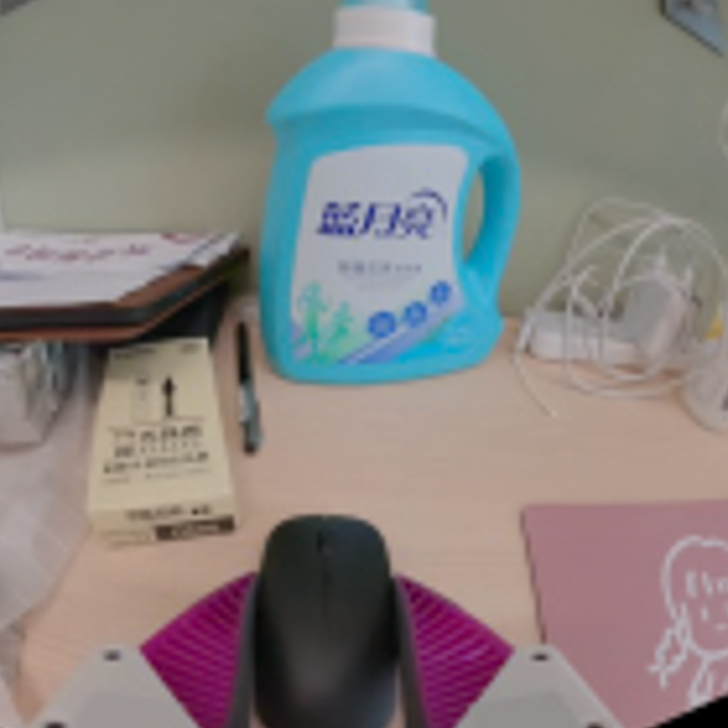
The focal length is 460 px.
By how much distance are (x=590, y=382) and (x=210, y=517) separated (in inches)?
12.22

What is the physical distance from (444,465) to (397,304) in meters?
0.102

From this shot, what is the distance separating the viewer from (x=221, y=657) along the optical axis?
91 millimetres

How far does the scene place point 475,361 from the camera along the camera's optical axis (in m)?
0.340

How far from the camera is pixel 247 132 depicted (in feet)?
1.128

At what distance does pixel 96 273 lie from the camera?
27.9cm

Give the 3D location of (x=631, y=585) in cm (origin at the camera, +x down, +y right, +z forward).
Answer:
(11.4, 15.1, 19.5)

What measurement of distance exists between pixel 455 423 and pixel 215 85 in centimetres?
33.0

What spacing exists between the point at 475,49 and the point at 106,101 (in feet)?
1.052

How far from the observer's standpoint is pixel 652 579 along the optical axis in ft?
0.646

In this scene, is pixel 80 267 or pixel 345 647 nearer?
pixel 345 647

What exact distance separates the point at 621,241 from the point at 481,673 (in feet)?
1.326

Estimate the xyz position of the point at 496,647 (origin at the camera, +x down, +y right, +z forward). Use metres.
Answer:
(0.071, 0.036, 0.097)

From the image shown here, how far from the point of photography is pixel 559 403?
0.323 meters

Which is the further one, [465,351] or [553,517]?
[465,351]

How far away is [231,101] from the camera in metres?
0.326

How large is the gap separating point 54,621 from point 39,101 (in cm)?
45.1

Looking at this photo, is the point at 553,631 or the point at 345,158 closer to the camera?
the point at 553,631

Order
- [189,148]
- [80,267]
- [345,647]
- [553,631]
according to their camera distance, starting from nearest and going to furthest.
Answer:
[345,647] → [553,631] → [80,267] → [189,148]

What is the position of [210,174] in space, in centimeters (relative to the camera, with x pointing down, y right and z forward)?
(-17.2, -13.1, 36.4)

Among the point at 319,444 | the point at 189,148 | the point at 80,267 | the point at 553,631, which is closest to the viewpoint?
the point at 553,631

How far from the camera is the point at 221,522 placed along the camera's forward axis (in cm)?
20.1

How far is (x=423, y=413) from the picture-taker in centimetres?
29.9
